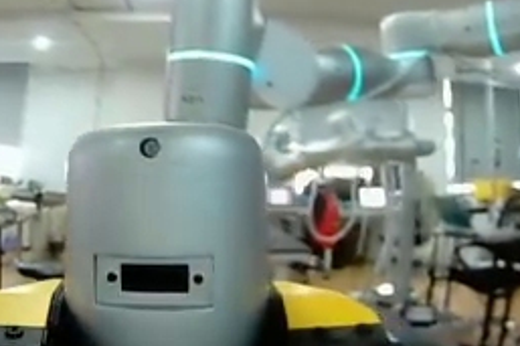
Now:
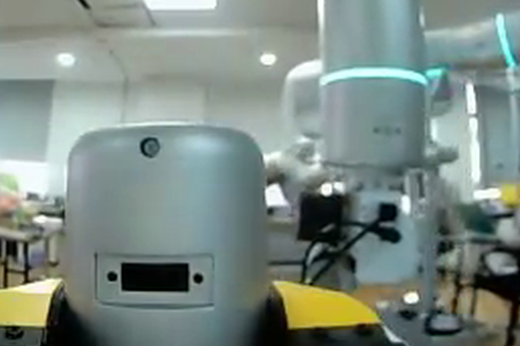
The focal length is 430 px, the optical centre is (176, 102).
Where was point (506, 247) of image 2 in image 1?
[483, 242]
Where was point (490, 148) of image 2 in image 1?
[466, 143]
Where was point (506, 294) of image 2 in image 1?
[481, 288]
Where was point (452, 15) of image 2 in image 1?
[431, 9]
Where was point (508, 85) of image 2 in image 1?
[485, 83]
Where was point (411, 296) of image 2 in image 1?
[385, 287]
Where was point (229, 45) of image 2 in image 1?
hidden
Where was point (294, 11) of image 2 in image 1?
out of view
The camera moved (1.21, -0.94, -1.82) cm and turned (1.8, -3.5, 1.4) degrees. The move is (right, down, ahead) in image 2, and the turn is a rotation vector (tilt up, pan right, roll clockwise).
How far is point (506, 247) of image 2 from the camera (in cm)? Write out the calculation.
Match in image 1: (483, 242)
Lens distortion: too large to triangulate
Depth ≈ 163.5 cm
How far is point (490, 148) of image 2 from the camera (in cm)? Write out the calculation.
Match in image 1: (466, 143)
Lens distortion: too large to triangulate
Depth ≈ 388.9 cm
